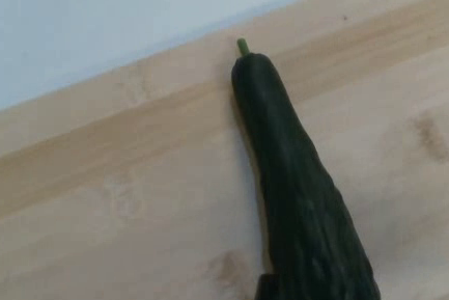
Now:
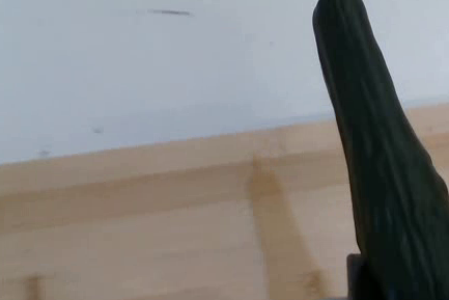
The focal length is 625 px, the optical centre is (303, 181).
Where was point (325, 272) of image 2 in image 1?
[240, 253]
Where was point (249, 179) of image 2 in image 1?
[106, 145]
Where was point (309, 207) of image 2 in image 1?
[200, 166]
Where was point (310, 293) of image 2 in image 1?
[222, 289]
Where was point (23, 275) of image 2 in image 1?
out of view
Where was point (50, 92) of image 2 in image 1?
out of view
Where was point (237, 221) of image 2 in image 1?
[103, 209]
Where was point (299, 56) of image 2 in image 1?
out of view
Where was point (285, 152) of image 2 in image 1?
[150, 95]
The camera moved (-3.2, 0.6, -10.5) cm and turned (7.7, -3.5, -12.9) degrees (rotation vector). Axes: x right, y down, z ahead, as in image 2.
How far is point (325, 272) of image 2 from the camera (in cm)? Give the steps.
Match in image 1: (240, 253)
Lens distortion: small
With the camera's turn undone = (240, 253) rotated by (-7.7, 3.5, 12.9) degrees = (253, 327)
Disparity in x = 253 - 325 = -72 px
Pixels from centre = 253 - 303 = -50 px
Depth = (focal length × move right - pixels from centre × move ahead) / disparity = (625 × (-3.2) - (-50) × (-10.5)) / (-72) = (-2000 - 525) / (-72) = -2525 / (-72) = 35.1 cm
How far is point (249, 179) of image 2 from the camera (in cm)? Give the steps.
Match in image 1: (106, 145)
Lens distortion: small
With the camera's turn undone = (106, 145) rotated by (-7.7, 3.5, 12.9) degrees = (151, 190)
Disparity in x = 151 - 249 = -98 px
Pixels from centre = 151 - 303 = -152 px
Depth = (focal length × move right - pixels from centre × move ahead) / disparity = (625 × (-3.2) - (-152) × (-10.5)) / (-98) = (-2000 - 1596) / (-98) = -3596 / (-98) = 36.7 cm
